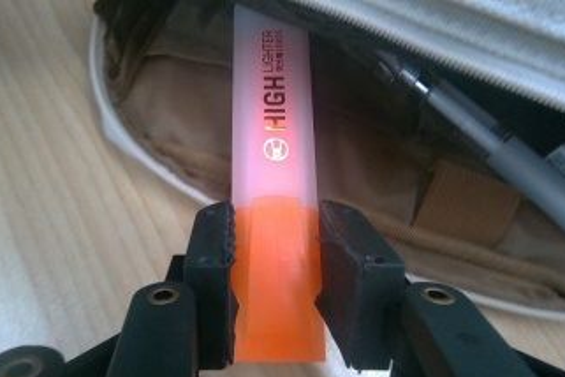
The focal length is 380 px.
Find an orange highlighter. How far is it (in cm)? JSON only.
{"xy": [275, 212], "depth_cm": 8.8}
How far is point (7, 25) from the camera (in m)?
0.18
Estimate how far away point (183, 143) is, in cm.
14.2
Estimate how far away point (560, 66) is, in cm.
7.6
